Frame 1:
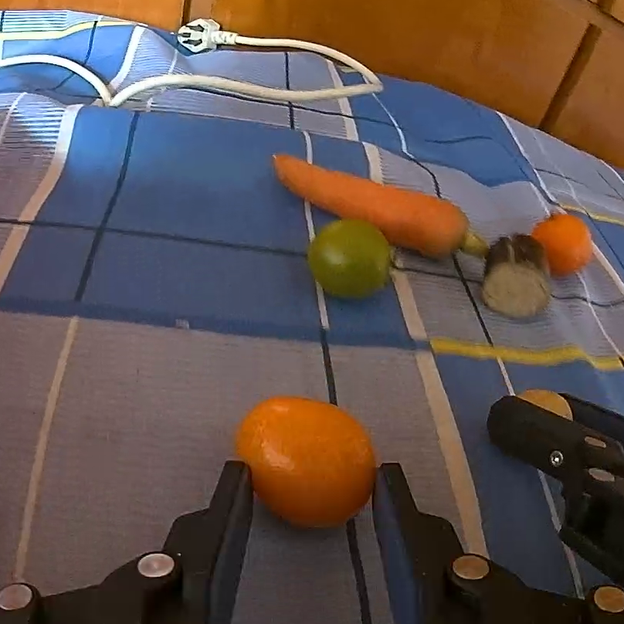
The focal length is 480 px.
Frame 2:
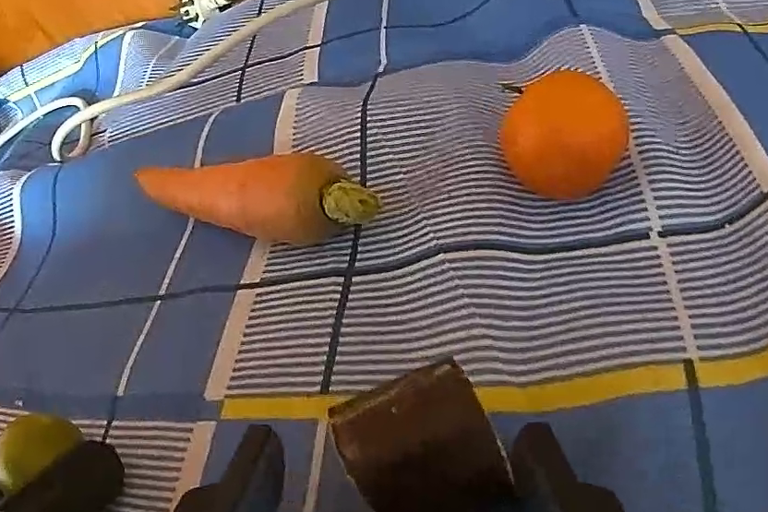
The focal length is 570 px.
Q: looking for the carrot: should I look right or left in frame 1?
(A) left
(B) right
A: B
